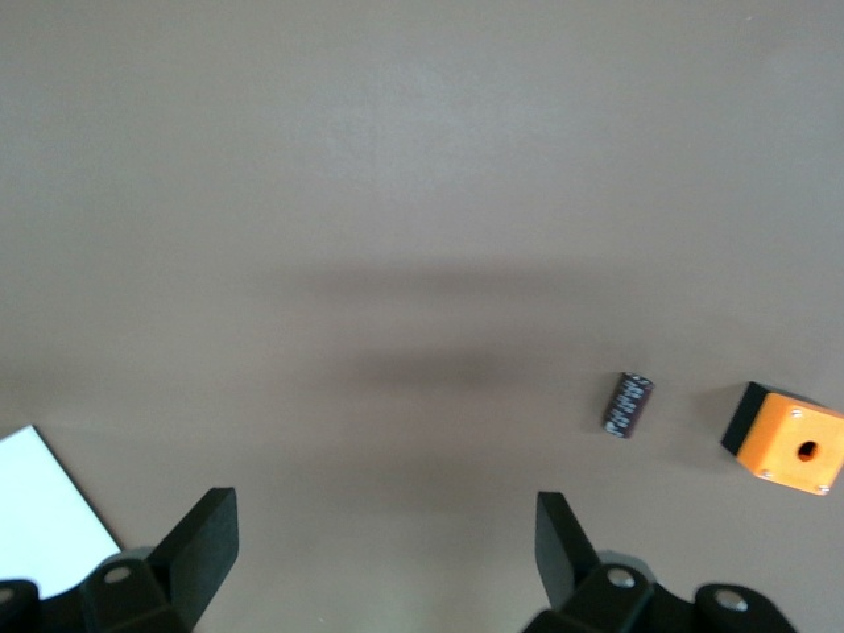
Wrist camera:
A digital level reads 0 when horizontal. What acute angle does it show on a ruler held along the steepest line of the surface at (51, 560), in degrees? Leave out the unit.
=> 89
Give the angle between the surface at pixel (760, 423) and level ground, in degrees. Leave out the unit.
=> 87
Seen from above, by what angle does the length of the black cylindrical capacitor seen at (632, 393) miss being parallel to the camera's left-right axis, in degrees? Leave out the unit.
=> 69
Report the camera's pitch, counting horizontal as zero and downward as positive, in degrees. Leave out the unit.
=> 76
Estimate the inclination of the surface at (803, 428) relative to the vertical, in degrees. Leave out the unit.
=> 87
